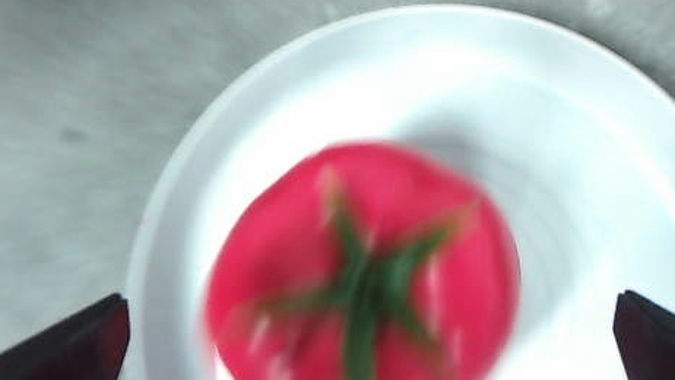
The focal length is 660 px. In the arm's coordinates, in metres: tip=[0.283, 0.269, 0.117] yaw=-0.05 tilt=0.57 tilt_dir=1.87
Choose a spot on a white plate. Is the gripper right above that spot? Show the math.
White plate: at (617, 198)
Going straight down, the gripper lands at: (399, 305)
Gap right in the image ≈ 0.057 m
Gap up in the image ≈ 0.030 m
Image right, in the arm's axes = (cos(yaw), sin(yaw)) = (cos(-0.05), sin(-0.05)) = (0.999, -0.050)
Image up, in the arm's axes = (-sin(yaw), cos(yaw)) = (0.050, 0.999)
Move = gap right · image right + gap up · image up = 0.057 · (0.999, -0.050) + 0.030 · (0.050, 0.999) = (0.058, 0.027) m
Goal = tip + move = (0.283, 0.269) + (0.058, 0.027) = (0.341, 0.296) m
Distance to move = √(0.058² + 0.027²) = 0.064 m
Lined up (within 0.02 m)? 0.064 ≥ 0.02, so no
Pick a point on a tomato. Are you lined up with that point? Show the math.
Tomato: at (364, 293)
Going straight down, the gripper lands at: (399, 305)
Gap right in the image ≈ -0.008 m
Gap up in the image ≈ 0.003 m
Image right, in the arm's axes = (cos(yaw), sin(yaw)) = (cos(-0.05), sin(-0.05)) = (0.999, -0.050)
Image up, in the arm's axes = (-sin(yaw), cos(yaw)) = (0.050, 0.999)
Move = gap right · image right + gap up · image up = -0.008 · (0.999, -0.050) + 0.003 · (0.050, 0.999) = (-0.008, 0.003) m
Goal = tip + move = (0.283, 0.269) + (-0.008, 0.003) = (0.275, 0.272) m
Distance to move = √((-0.008)² + 0.003²) = 0.009 m
Lined up (within 0.02 m)? 0.009 < 0.02, so yes
